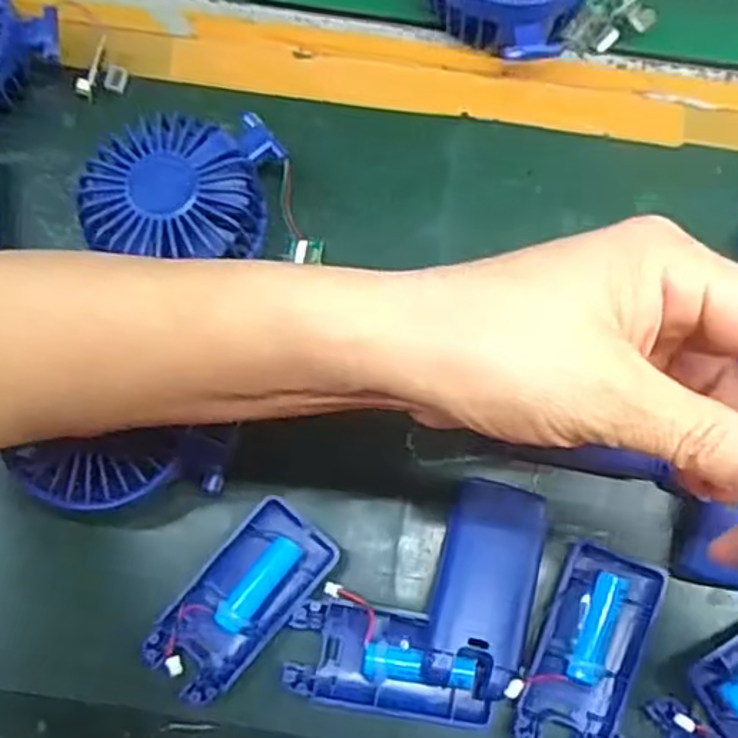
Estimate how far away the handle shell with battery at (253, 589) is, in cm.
37.2
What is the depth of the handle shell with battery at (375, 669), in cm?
36.4
